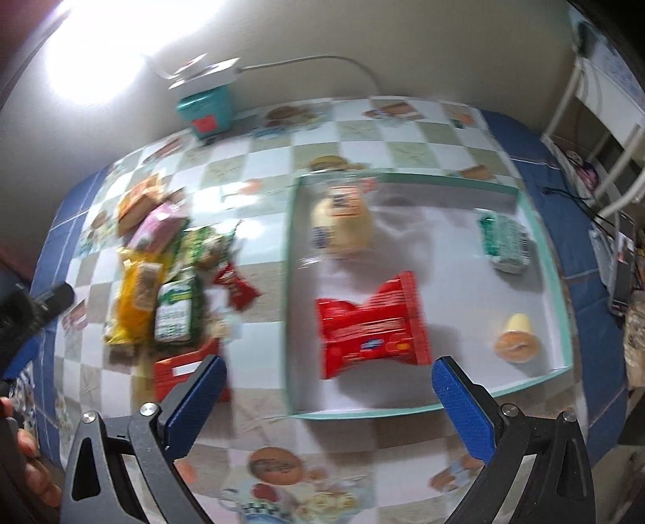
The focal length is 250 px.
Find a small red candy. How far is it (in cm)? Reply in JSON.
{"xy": [383, 328], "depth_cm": 17.2}
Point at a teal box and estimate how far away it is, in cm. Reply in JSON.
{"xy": [207, 111], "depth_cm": 29.2}
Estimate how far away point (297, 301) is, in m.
0.223
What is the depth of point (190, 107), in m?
0.274
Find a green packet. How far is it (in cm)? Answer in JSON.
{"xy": [180, 299], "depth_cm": 21.0}
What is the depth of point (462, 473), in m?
0.154
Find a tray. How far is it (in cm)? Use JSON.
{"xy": [424, 215], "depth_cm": 25.4}
